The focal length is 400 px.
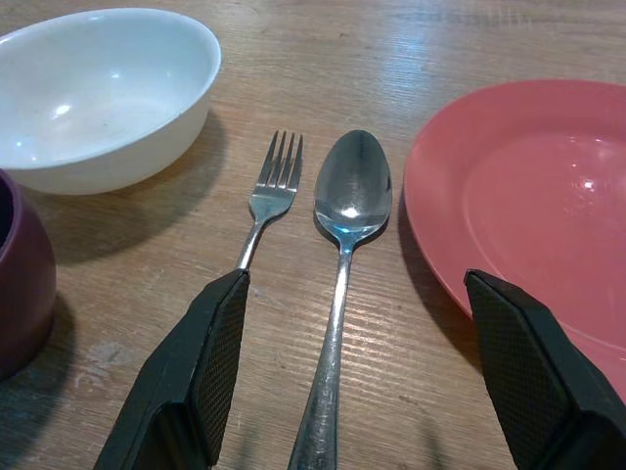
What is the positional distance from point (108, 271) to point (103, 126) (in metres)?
0.111

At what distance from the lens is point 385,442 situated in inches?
5.43

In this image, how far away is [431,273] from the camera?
0.181 metres

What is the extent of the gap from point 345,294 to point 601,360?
0.098 metres

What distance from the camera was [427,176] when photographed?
0.638 feet

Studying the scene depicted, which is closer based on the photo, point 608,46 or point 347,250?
point 347,250

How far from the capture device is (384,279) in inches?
7.05

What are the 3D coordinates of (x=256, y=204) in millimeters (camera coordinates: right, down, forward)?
(-30, -13, 206)

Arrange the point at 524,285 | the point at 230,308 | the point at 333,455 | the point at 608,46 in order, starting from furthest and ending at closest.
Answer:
the point at 608,46 → the point at 524,285 → the point at 333,455 → the point at 230,308

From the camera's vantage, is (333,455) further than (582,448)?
Yes

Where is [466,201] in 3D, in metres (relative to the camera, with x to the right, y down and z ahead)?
(0.076, -0.014, 0.197)

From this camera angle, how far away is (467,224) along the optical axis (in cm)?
18.8

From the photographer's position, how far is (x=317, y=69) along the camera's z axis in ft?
0.956

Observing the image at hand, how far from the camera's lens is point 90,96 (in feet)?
0.840

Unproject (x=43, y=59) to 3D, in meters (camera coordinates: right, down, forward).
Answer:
(-0.162, -0.101, 0.236)

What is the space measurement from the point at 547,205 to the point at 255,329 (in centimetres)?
15.6

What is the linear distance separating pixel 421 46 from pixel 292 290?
236mm

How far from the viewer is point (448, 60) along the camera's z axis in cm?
29.6

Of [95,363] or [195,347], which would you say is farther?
[95,363]

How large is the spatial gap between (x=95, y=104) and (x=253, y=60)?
0.115 meters

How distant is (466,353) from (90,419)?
0.482 ft

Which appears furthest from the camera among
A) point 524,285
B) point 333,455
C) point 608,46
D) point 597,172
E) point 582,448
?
point 608,46

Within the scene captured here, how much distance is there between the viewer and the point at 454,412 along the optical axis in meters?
0.145
